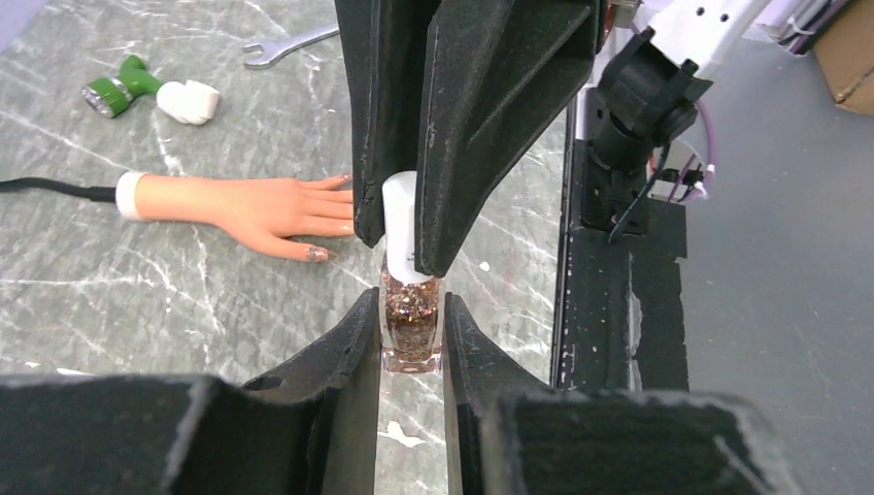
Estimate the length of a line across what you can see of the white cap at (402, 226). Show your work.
True span ~ 3.2 cm
Endpoints: (394, 174), (411, 283)
Span in pixels = sqrt((411 - 394)**2 + (283 - 174)**2) = 110 px
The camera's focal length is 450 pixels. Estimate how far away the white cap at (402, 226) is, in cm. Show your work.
Distance = focal length * true span / span in pixels = 450 * 3.2 / 110 = 13.1 cm
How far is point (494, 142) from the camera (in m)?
0.12
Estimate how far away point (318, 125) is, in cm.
52.0
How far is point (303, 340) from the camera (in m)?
0.41
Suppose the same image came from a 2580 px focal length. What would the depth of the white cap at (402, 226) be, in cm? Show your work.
Distance = focal length * true span / span in pixels = 2580 * 3.2 / 110 = 75.1 cm
